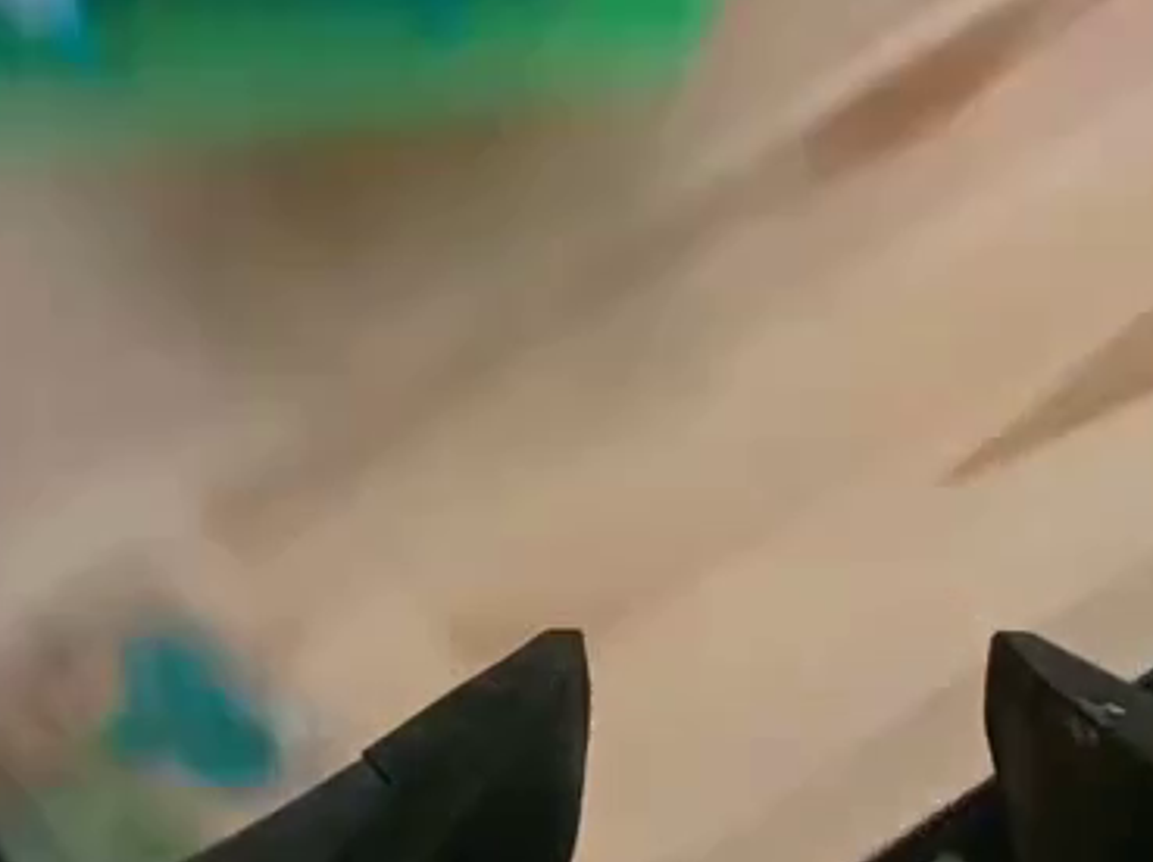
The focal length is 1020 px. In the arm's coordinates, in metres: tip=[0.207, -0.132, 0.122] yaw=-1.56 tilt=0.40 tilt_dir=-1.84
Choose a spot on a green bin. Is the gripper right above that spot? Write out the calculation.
Green bin: pixel (232, 17)
Where the gripper would land: (518, 342)
Gap right in the picture ≈ -0.045 m
Gap up in the picture ≈ 0.065 m
Picture right, in the arm's axes = (cos(yaw), sin(yaw)) = (cos(-1.56), sin(-1.56)) = (0.011, -1.000)
Picture up, in the arm's axes = (-sin(yaw), cos(yaw)) = (1.000, 0.011)
Move = gap right × picture right + gap up × picture up = -0.045 × (0.011, -1.000) + 0.065 × (1.000, 0.011) = (0.065, 0.046) m
New position = tip + move = (0.207, -0.132) + (0.065, 0.046) = (0.272, -0.086) m
Distance to move = √(0.065² + 0.046²) = 0.080 m
Lined up (within 0.02 m)? 0.080 ≥ 0.02, so no
